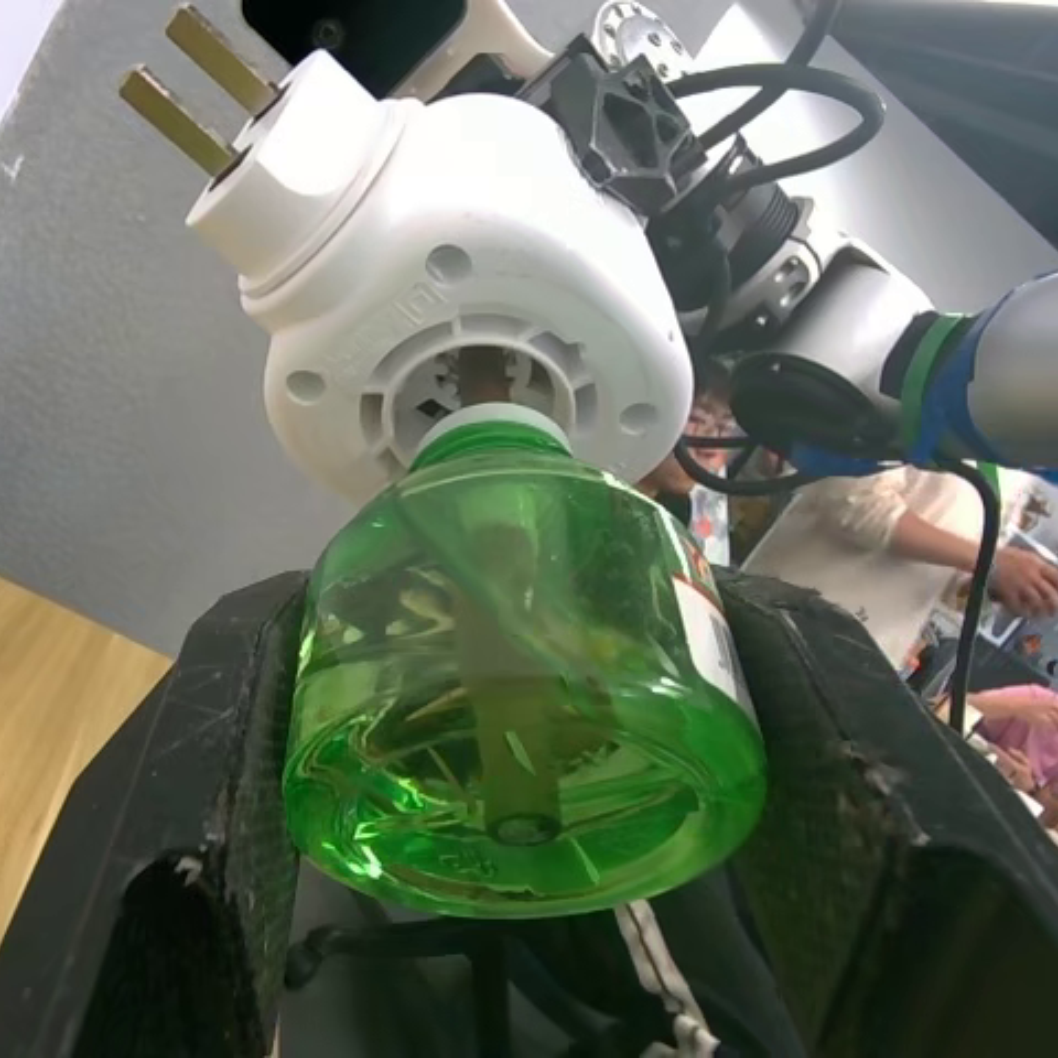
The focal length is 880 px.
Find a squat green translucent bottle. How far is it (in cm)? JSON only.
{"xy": [521, 677], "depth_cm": 6.7}
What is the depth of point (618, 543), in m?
0.079
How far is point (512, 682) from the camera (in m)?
0.067
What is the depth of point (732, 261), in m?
0.280
